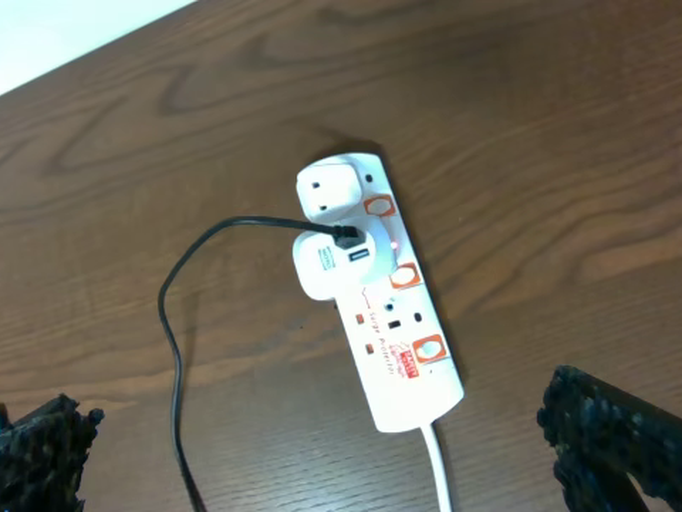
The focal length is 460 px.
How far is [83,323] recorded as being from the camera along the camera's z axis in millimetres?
406

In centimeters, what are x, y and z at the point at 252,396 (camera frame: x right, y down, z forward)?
(-7.3, 11.4, 37.0)

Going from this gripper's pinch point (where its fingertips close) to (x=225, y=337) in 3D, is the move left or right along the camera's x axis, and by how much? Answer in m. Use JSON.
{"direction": "left", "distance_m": 0.088}

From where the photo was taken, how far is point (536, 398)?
1.112 feet

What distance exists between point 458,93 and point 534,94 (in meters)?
0.06

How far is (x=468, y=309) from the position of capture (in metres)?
0.36

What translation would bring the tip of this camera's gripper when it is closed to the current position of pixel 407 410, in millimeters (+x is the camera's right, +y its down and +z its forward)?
(54, 72, 229)

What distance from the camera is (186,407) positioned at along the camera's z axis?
37.8 centimetres

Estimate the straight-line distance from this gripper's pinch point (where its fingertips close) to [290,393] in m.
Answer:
0.28

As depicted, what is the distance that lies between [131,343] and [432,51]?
0.36 meters

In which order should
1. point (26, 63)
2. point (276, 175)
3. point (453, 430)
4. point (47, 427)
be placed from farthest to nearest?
1. point (26, 63)
2. point (276, 175)
3. point (453, 430)
4. point (47, 427)

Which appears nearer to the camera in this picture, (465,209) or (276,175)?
(465,209)

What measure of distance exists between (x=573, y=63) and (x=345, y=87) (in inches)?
6.81

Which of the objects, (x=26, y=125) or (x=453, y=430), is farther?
(x=26, y=125)

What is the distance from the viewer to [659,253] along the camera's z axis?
1.116 ft

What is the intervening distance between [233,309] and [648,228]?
1.030 feet

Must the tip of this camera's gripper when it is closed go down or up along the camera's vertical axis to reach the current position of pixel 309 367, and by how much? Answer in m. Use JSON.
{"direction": "down", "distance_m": 0.054}

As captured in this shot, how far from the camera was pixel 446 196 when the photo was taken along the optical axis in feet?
1.21

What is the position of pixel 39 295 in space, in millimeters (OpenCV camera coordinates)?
(-292, 38, 418)

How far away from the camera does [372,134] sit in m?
0.38

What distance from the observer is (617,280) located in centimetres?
34.1

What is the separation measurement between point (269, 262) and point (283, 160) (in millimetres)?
89

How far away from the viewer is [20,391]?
0.41 metres

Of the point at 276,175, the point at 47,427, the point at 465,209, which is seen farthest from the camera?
the point at 276,175

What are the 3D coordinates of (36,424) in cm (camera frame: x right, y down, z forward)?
(-5.4, 3.0, 7.6)

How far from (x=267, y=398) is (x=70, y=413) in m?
0.29

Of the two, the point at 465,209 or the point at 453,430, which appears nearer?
the point at 453,430
